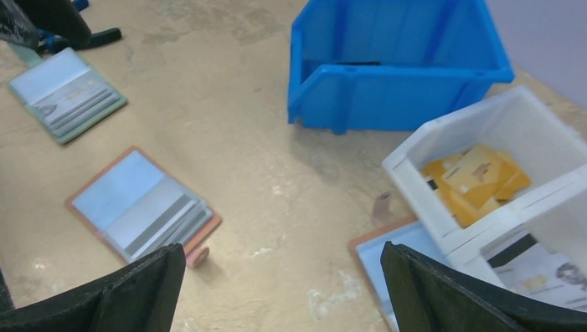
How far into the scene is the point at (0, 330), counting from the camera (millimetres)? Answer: 54 mm.
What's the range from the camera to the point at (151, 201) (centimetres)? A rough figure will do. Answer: 40 cm.
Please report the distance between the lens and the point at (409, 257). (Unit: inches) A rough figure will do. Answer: 5 in.
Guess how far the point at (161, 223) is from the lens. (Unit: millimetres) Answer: 387 mm.
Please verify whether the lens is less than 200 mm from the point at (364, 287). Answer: No.
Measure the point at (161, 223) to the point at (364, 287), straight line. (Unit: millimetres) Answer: 225 mm.
